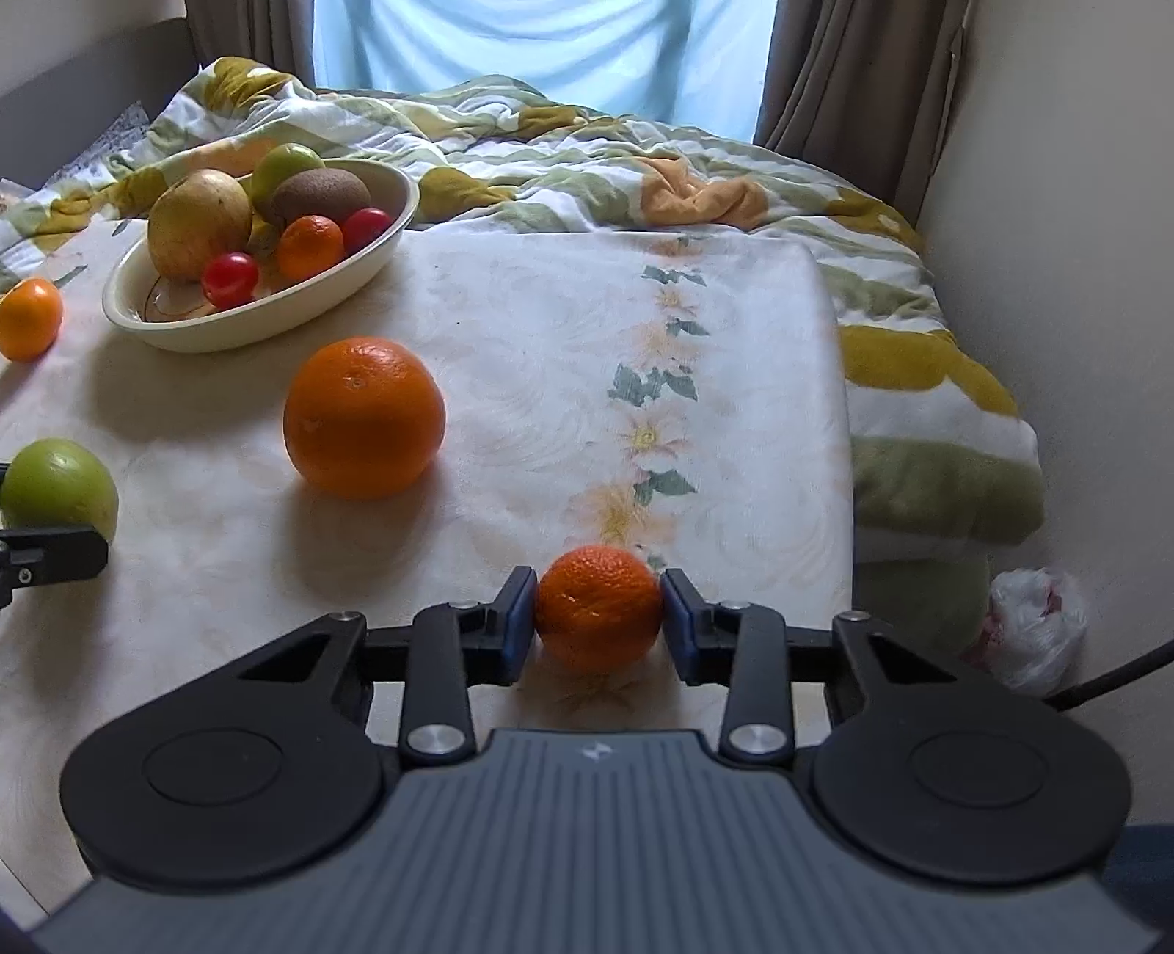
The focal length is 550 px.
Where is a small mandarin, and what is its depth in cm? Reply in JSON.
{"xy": [599, 607], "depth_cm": 12.0}
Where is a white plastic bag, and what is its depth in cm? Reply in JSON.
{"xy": [1035, 632], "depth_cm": 43.9}
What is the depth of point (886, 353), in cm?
43.3
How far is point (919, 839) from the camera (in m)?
0.04
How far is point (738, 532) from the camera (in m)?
0.18
